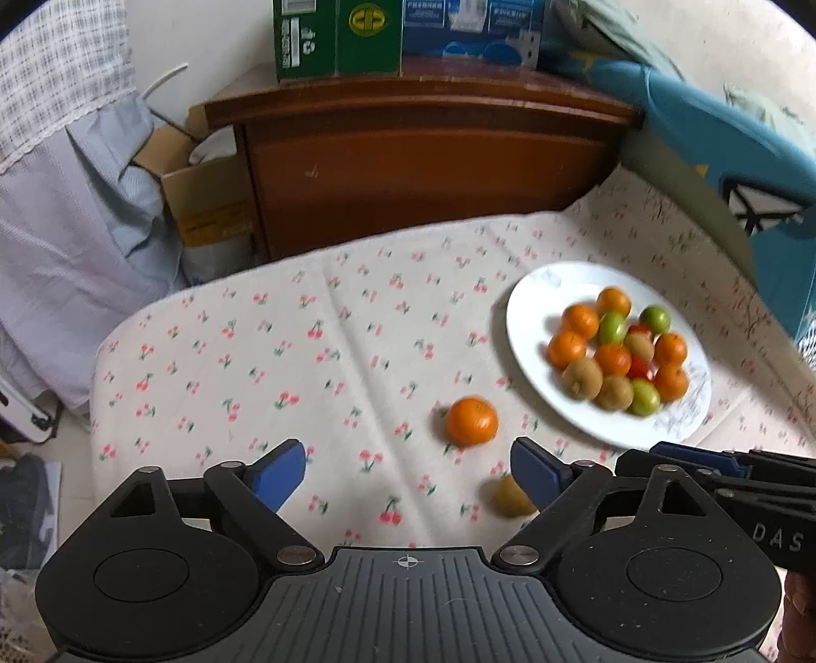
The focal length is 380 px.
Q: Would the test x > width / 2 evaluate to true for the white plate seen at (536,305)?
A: yes
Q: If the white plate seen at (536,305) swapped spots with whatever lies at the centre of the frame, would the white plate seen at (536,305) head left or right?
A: left
